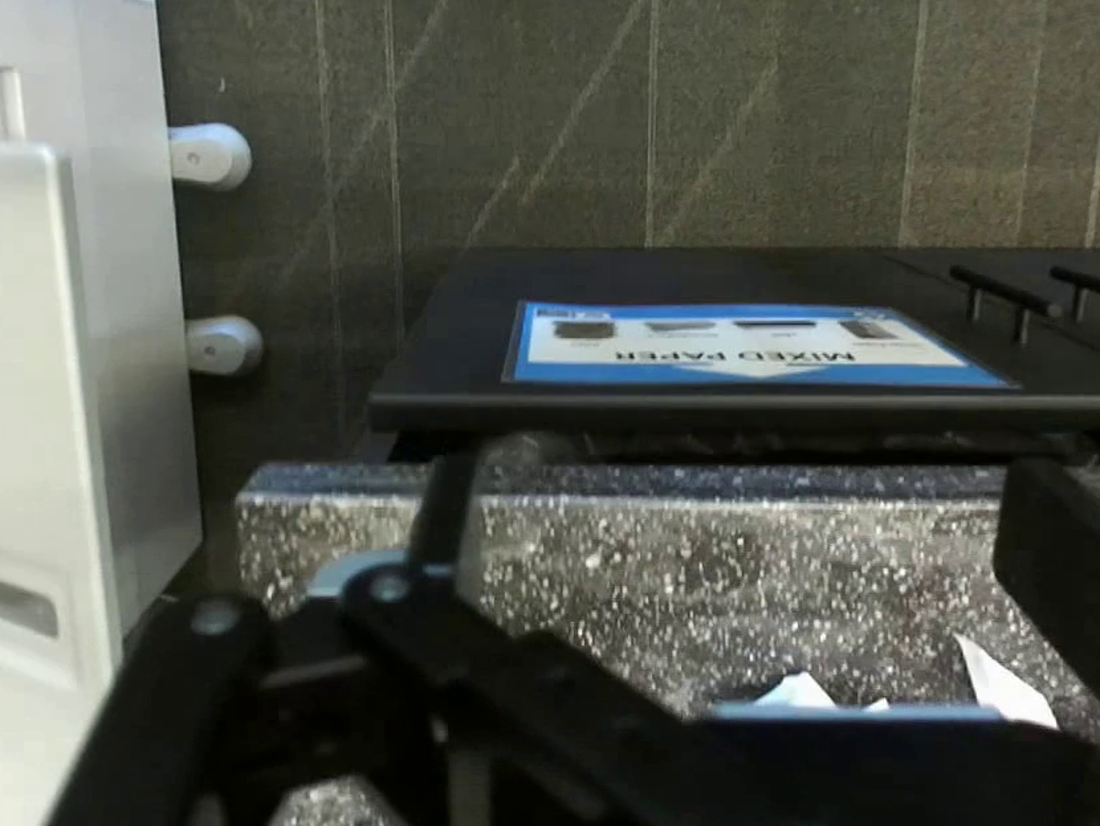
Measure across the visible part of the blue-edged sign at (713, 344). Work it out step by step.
Real size ≈ 28.2 cm
Endpoints: (516, 343), (948, 347)
Size in pixels = √((948 − 516)² + (347 − 343)²) = 432 px
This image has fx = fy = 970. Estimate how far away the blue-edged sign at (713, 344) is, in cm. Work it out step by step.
Depth = focal length × real size ÷ size in pixels = 970 × 28.2 ÷ 432 = 63.3 cm
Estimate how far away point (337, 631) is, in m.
0.112
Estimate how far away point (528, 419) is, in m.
0.530
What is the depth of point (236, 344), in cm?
117.6
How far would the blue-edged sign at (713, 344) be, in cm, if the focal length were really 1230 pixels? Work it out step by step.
Depth = focal length × real size ÷ size in pixels = 1230 × 28.2 ÷ 432 = 80.3 cm
